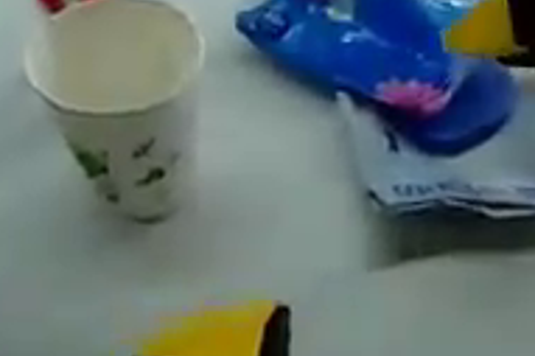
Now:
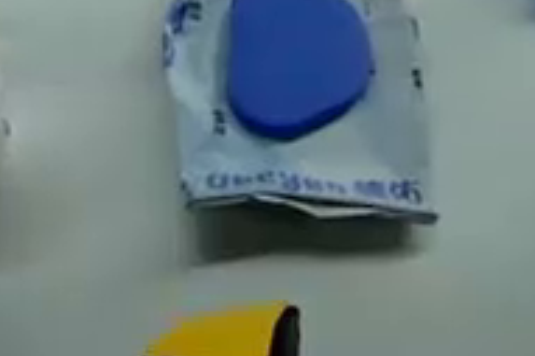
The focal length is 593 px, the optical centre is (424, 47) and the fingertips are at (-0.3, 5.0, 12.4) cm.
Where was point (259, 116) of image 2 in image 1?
[428, 133]
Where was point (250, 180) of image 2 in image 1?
[432, 189]
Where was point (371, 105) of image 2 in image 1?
[519, 122]
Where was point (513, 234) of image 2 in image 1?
out of view
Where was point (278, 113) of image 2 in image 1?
[444, 130]
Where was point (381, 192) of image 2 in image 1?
out of view
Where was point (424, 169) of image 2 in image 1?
out of view
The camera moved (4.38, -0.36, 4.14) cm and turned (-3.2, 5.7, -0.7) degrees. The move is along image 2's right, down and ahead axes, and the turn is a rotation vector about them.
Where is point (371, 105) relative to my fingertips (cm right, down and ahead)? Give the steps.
Same point in image 1: (519, 122)
Lens distortion: small
Without the rotation = (519, 122) rotated by (3.2, -5.7, 0.7) degrees = (458, 89)
Disparity in x = 458 - 371 = 87 px
Pixels from centre = 458 - 424 = 34 px
Depth = (focal length × move right - pixels from centre × move ahead) / disparity = (593 × 4.38 - 34 × 4.14) / 87 = (2597.34 - 140.76) / 87 = 2456.58 / 87 = 28.2 cm
Right of the camera = (x - centre x) × depth / focal length = (371 - 424) × 28.2 / 593 = -2.5 cm
Down from the camera = (y - centre y) × depth / focal length = (105 - 47) × 28.2 / 593 = 2.8 cm
From the fingertips = (right, down, depth) - fingertips = (-2.5, 2.8, 28.2) - (-0.3, 5.0, 12.4) = (-2.2, -2.2, 15.8) cm
Between the fingers? no
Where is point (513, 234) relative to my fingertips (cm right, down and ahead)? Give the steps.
Same point in image 1: out of view, so can't triangulate
Depth ≈ 25.2 cm
Right of the camera ≈ 4.0 cm
Down from the camera ≈ 8.3 cm
From the fingertips = (right, down, depth) - fingertips = (4.0, 8.3, 25.2) - (-0.3, 5.0, 12.4) = (4.3, 3.3, 12.8) cm
Between the fingers? no
